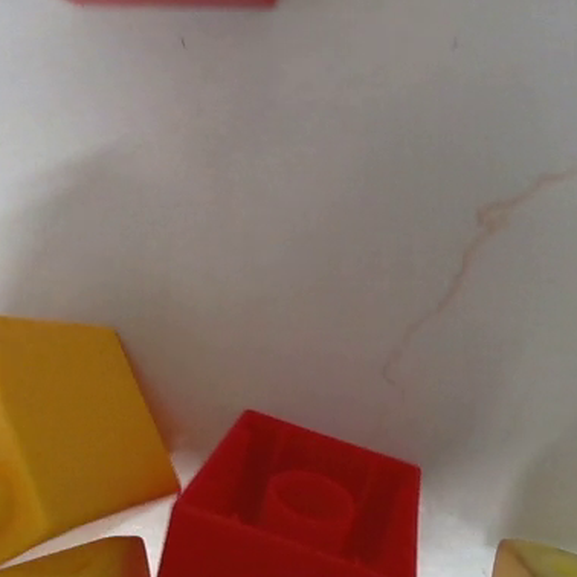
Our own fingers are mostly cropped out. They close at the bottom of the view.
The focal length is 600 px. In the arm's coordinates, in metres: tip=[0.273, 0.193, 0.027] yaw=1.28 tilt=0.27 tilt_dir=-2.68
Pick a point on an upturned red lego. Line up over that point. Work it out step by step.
Upturned red lego: pixel (286, 560)
Going straight down, the gripper lands at: (321, 568)
Gap right in the picture: about -0.002 m
Gap up in the picture: about 0.012 m
Picture right, in the arm's axes = (cos(yaw), sin(yaw)) = (cos(1.28), sin(1.28)) = (0.287, 0.958)
Picture up, in the arm's axes = (-sin(yaw), cos(yaw)) = (-0.958, 0.287)
Move = gap right * picture right + gap up * picture up = -0.002 * (0.287, 0.958) + 0.012 * (-0.958, 0.287) = (-0.012, 0.002) m
Goal = tip + move = (0.273, 0.193) + (-0.012, 0.002) = (0.261, 0.195) m
Length of the move = sqrt((-0.012)^2 + 0.002^2) = 0.012 m
Lined up before moving (within 0.02 m)? 0.012 < 0.02, so yes
